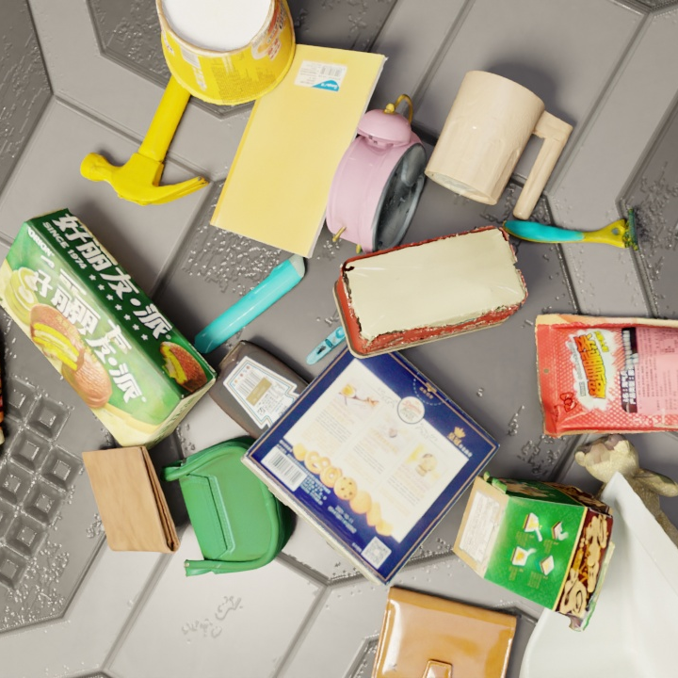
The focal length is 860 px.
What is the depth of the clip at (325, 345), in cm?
89.2
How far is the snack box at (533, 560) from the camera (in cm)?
80.3
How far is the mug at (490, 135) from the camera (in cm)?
84.8
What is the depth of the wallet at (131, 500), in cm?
88.5
